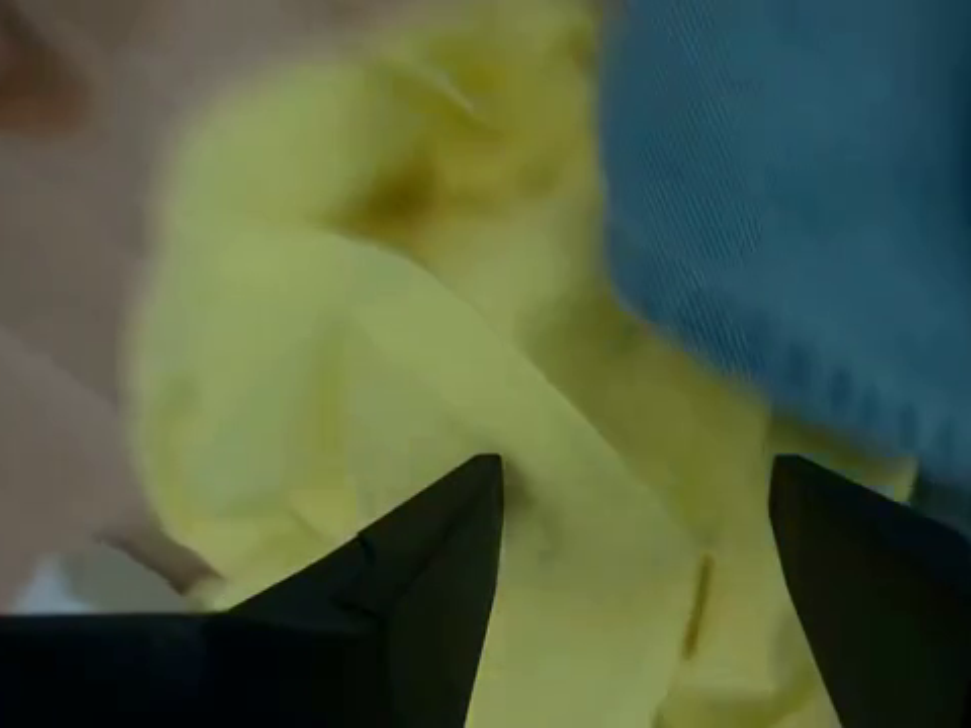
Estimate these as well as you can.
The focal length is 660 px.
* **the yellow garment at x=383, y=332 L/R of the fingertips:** left
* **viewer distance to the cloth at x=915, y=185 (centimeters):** 12
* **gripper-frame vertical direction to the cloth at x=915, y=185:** up
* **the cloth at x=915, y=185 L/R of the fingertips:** right
